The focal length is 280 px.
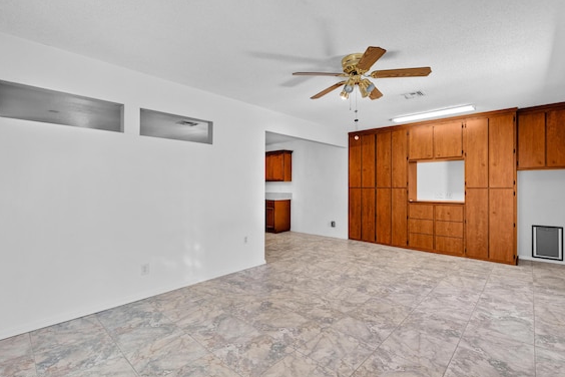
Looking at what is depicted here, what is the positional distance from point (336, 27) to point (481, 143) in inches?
159

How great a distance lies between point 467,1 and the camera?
1940 mm

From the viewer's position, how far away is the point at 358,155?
259 inches

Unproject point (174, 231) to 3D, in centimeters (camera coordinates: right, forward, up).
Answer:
(-137, 363, -54)

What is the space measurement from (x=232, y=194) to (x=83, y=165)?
1.89 meters

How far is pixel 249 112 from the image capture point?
178 inches

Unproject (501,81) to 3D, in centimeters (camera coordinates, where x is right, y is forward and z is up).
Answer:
(270, 337, 132)

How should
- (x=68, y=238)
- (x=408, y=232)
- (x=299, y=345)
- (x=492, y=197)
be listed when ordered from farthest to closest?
(x=408, y=232) → (x=492, y=197) → (x=68, y=238) → (x=299, y=345)

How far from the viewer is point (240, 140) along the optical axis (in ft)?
14.4

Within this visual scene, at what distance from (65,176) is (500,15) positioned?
4.03 meters

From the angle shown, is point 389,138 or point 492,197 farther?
point 389,138

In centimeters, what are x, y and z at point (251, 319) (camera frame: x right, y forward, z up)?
(-30, 277, -128)

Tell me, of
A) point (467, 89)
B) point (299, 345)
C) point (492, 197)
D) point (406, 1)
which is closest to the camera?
point (406, 1)

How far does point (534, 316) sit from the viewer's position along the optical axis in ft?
9.07

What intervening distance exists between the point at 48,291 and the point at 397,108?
5075 millimetres

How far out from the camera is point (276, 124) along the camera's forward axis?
4977mm

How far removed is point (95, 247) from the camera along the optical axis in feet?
9.84

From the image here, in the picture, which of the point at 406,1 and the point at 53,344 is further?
the point at 53,344

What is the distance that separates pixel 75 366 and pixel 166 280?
1457mm

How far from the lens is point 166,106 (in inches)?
141

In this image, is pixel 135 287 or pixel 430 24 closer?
pixel 430 24

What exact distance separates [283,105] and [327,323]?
326 centimetres

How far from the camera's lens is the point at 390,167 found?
5.97 metres
